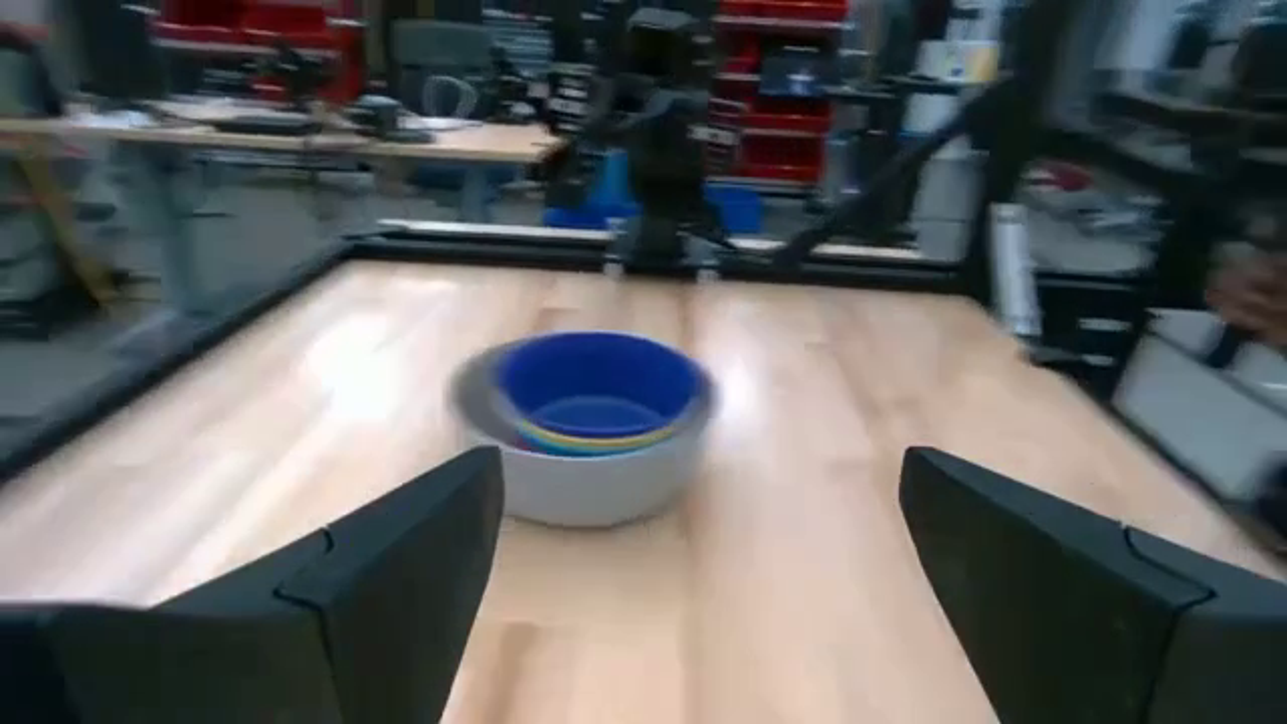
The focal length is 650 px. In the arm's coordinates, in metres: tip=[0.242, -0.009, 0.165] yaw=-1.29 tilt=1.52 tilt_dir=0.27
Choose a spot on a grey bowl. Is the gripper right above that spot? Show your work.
Grey bowl: pixel (584, 479)
Spot straight below the gripper: below the image
Offset right in the image ≈ -0.035 m
Offset up in the image ≈ 0.190 m
Image right, in the arm's axes = (cos(yaw), sin(yaw)) = (cos(-1.29), sin(-1.29)) = (0.277, -0.961)
Image up, in the arm's axes = (-sin(yaw), cos(yaw)) = (0.961, 0.277)
Move = offset right × image right + offset up × image up = -0.035 × (0.277, -0.961) + 0.190 × (0.961, 0.277) = (0.173, 0.086) m
Goal = tip + move = (0.242, -0.009) + (0.173, 0.086) = (0.415, 0.077) m
Length of the move = √(0.173² + 0.086²) = 0.193 m
Lined up (within 0.02 m)? 0.193 ≥ 0.02, so no
